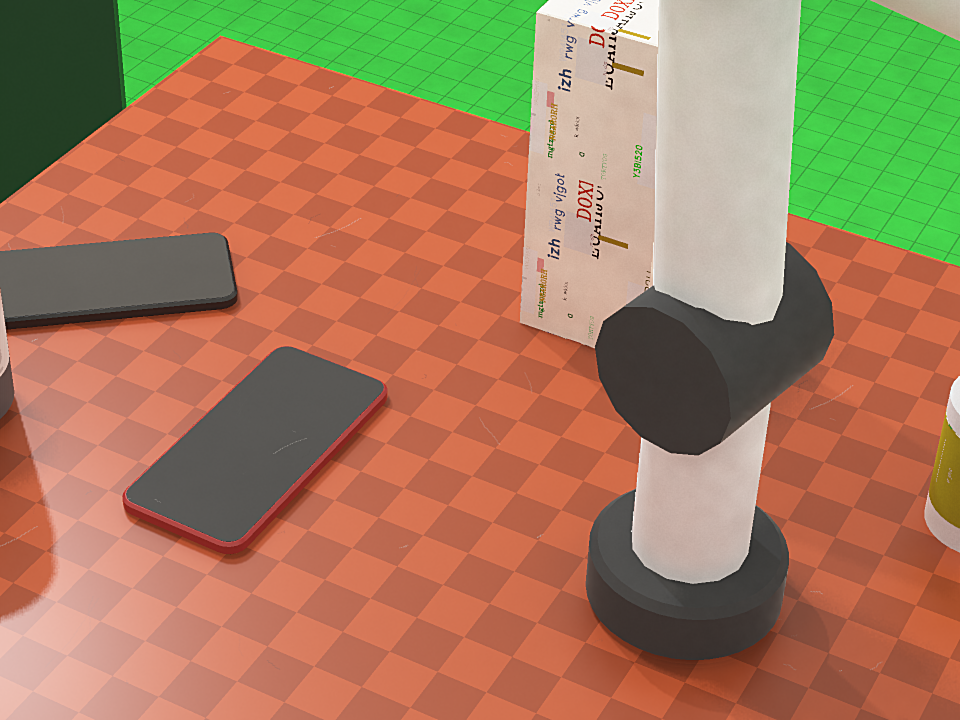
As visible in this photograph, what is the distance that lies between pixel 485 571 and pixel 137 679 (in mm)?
181

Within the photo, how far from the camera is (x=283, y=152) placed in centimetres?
135.1

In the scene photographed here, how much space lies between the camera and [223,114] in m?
1.38

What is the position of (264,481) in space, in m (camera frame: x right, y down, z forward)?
(-0.111, 0.063, 1.091)

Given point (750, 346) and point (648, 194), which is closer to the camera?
point (750, 346)

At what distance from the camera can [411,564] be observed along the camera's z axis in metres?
1.06

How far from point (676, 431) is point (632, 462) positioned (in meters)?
0.19

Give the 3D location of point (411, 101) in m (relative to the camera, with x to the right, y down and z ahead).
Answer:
(-0.045, -0.172, 1.404)

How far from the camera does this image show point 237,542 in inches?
41.58

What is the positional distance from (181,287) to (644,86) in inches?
12.07

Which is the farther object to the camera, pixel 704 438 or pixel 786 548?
pixel 786 548

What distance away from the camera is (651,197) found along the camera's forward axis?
3.680ft

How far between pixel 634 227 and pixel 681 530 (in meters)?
0.21

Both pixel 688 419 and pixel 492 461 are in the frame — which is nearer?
pixel 688 419

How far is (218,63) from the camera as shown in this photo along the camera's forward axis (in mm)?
1435

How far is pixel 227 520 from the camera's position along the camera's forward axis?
1.07 m

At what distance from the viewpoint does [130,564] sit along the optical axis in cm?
105.2
